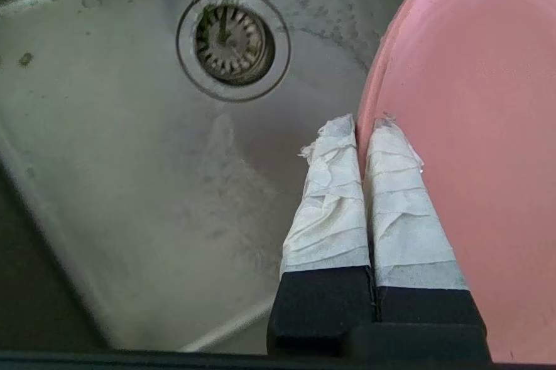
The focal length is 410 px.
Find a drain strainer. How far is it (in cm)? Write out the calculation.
Location: (232, 42)
Endpoints: (177, 45), (289, 45)
Apparent span = 289 − 177 = 112 px
Real span ≈ 11.7 cm
Distance = focal length × real span / apparent span = 410 × 11.7 / 112 = 42.8 cm
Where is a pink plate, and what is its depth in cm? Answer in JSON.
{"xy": [520, 77], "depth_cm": 17.4}
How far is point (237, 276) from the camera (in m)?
0.435
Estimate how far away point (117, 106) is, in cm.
40.1
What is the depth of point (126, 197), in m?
0.403
